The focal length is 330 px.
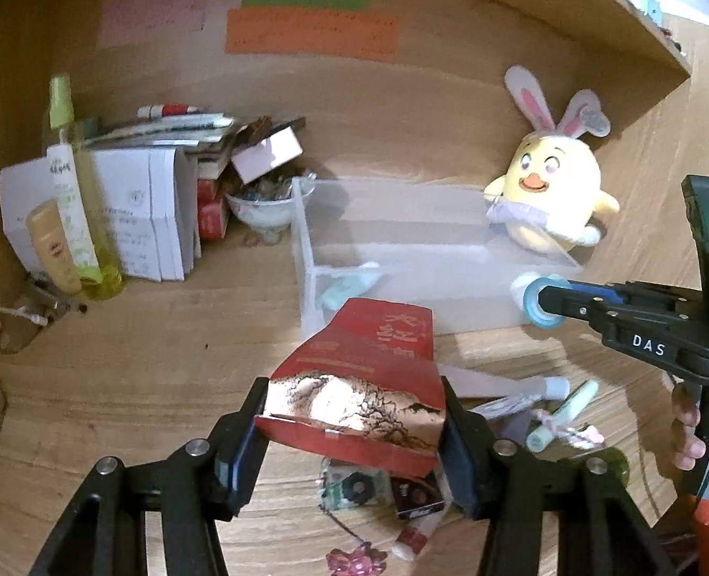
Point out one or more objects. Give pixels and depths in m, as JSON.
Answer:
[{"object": "pink charm", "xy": [355, 569], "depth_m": 0.124}, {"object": "red packet", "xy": [358, 383], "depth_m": 0.089}, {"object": "black case", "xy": [416, 495], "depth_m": 0.148}]

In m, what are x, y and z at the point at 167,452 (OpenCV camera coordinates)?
(-0.119, 0.103, 0.163)

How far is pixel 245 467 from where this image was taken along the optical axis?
7.3 cm

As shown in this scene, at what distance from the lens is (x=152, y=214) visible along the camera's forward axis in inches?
9.60

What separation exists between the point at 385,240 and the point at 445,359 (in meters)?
0.176

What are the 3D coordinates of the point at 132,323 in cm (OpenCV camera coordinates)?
(-19.7, 3.0, 24.0)

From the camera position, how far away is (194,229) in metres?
0.307

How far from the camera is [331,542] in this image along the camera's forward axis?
0.138 metres

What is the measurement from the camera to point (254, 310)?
275 millimetres

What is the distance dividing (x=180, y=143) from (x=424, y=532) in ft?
1.083

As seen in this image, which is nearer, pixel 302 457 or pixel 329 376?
pixel 329 376

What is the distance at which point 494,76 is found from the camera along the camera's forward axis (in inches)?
14.58

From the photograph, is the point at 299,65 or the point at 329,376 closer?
the point at 329,376

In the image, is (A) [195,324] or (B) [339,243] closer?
(A) [195,324]

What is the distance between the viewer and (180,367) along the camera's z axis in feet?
0.706

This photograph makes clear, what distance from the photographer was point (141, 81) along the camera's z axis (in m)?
0.280

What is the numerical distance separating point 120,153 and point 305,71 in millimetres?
241

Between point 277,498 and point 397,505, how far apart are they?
0.224 feet
